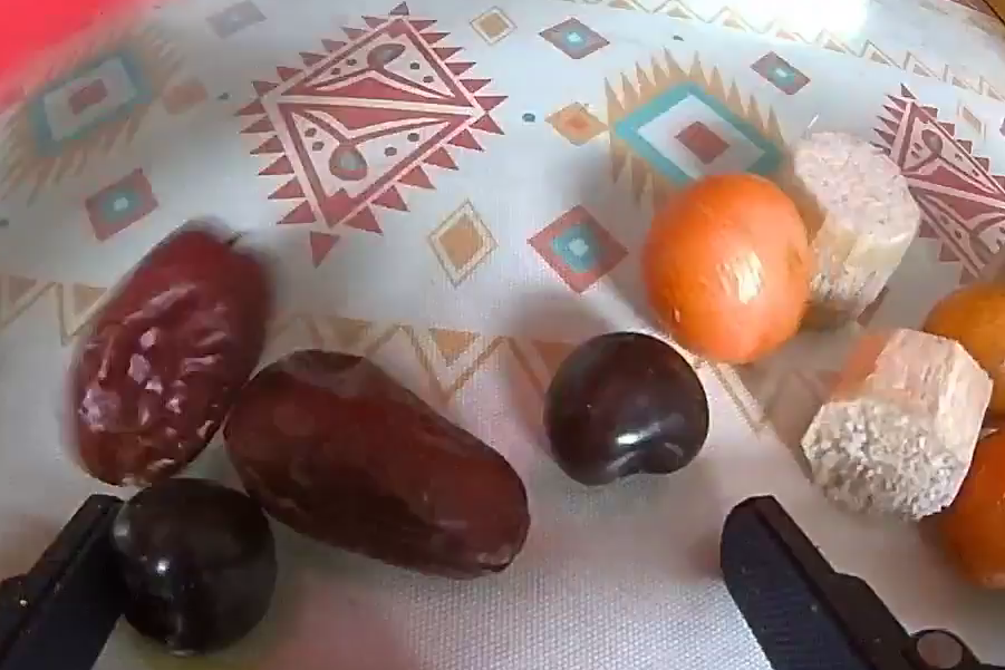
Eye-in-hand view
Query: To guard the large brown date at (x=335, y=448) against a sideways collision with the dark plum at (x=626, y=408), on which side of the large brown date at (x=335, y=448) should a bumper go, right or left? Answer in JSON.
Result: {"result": "right"}
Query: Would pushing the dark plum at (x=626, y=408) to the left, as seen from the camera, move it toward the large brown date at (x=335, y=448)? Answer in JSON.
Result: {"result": "yes"}
